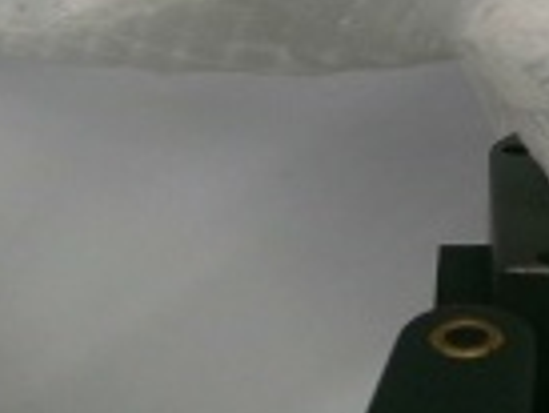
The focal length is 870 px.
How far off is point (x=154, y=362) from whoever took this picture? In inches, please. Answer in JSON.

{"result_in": 7.1}

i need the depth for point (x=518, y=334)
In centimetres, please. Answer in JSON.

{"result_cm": 6.9}

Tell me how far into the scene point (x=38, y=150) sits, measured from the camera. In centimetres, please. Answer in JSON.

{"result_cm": 19.6}

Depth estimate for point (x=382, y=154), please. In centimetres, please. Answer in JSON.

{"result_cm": 18.0}

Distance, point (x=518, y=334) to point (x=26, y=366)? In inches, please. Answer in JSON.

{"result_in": 5.4}

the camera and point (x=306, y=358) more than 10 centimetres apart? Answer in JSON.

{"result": true}

